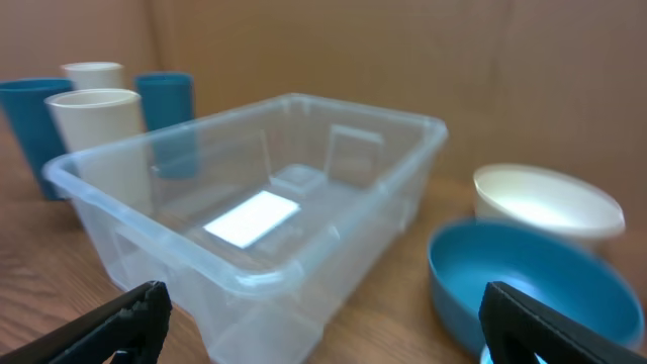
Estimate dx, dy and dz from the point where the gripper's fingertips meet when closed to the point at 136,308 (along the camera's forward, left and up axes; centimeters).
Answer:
(-1.5, 4.5, 0.3)

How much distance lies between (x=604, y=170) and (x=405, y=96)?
1.052 feet

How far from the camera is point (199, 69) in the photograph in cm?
88.4

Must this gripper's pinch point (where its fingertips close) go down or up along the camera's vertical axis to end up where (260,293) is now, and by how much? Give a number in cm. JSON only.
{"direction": "down", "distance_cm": 2.5}

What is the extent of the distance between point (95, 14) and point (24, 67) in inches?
8.39

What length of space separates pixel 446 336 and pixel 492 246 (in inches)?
4.81

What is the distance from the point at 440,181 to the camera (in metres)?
0.607

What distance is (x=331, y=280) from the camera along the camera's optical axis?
0.891 ft

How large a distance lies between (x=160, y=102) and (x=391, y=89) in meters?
0.400

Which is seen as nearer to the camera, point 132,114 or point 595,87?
point 132,114

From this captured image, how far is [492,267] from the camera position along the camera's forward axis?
1.211ft

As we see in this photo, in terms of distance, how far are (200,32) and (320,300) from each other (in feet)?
2.625

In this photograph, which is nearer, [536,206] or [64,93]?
[64,93]

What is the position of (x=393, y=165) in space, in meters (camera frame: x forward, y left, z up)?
(0.505, -0.113, 0.024)

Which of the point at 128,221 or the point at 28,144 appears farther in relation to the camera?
the point at 28,144

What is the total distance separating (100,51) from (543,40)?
0.996m

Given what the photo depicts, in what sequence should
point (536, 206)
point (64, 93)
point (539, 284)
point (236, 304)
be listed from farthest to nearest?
point (536, 206)
point (64, 93)
point (539, 284)
point (236, 304)

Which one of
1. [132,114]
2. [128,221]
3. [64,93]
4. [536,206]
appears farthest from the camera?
[536,206]

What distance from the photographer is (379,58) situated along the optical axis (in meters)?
0.604

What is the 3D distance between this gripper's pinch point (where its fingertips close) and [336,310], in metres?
0.250

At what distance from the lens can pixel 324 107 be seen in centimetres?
54.3

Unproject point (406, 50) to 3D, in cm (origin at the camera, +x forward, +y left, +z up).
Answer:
(57.3, -15.1, 22.9)

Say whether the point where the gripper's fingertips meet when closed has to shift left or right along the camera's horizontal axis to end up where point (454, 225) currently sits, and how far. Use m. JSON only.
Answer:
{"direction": "right", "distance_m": 0.145}

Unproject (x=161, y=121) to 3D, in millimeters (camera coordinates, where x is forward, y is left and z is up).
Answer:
(525, 256, 94)

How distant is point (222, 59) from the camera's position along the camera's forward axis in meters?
0.823

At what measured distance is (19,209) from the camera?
1.505ft

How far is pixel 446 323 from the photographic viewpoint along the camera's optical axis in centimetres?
28.9
